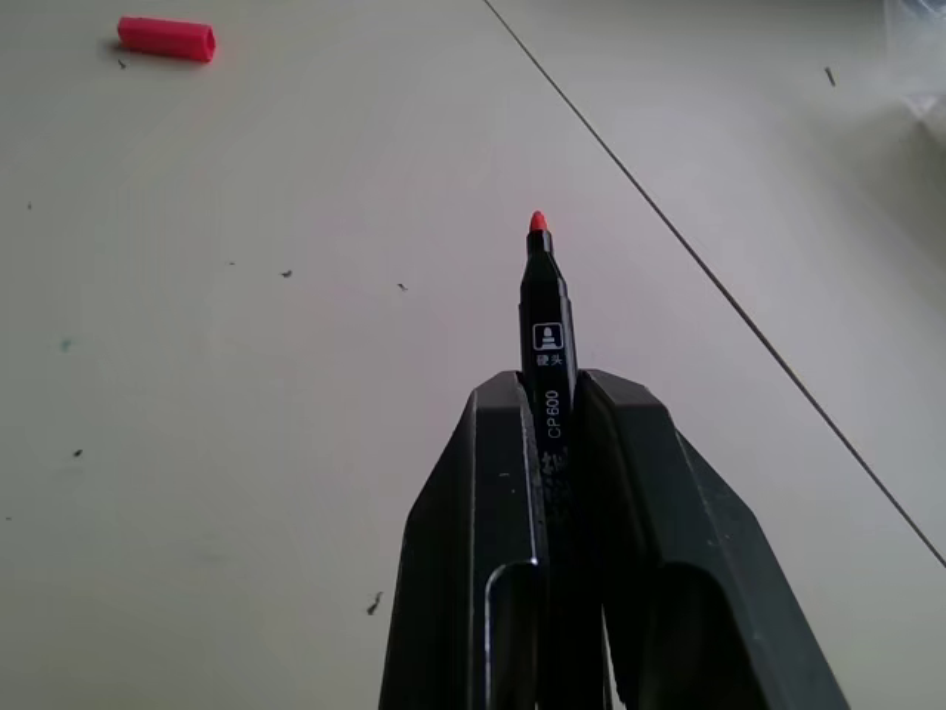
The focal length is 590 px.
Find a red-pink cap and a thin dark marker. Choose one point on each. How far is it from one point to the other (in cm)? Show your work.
Red-pink cap: at (169, 37), depth ≈ 23.6 cm
Thin dark marker: at (730, 299), depth ≈ 21.8 cm
Gap across the image ≈ 24.6 cm
Depth gap = 23.6 - 21.8 = 1.8 cm
Straight-line distance = sqrt(gap across the image^2 + depth gap^2) = sqrt(24.6^2 + 1.8^2) = 24.7 cm
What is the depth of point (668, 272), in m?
0.220
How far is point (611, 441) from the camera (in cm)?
6.9
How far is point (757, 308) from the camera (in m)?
0.218
